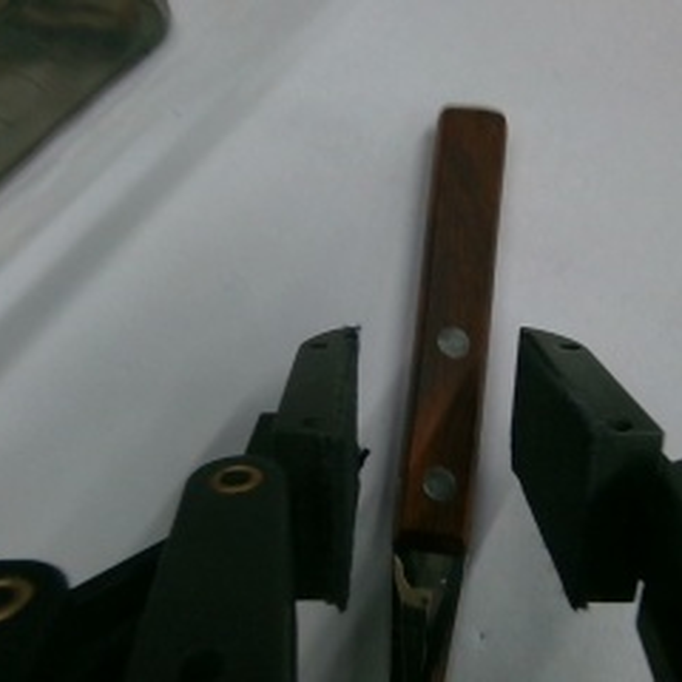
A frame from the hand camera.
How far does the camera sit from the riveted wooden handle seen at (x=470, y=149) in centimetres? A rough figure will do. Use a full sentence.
The scene depth at the riveted wooden handle seen at (x=470, y=149) is 14cm.
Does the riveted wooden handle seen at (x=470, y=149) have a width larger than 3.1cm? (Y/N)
N.
